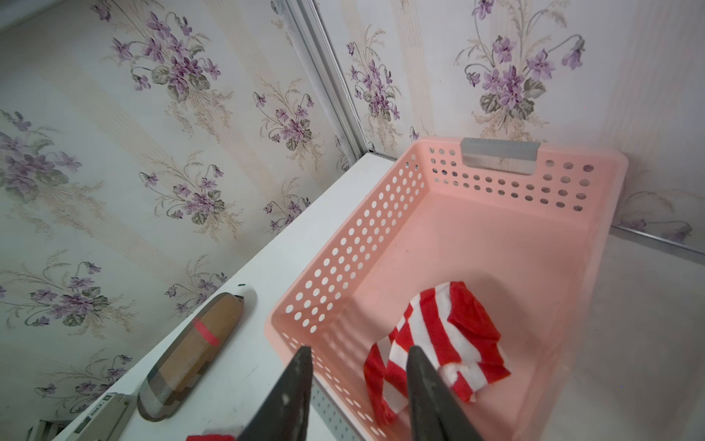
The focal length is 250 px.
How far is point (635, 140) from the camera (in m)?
0.222
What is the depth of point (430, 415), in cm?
6.6
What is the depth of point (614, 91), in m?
0.214
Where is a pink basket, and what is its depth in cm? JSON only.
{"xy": [510, 233], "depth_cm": 28.7}
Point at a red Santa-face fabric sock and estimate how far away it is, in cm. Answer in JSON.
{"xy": [444, 323], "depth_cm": 20.4}
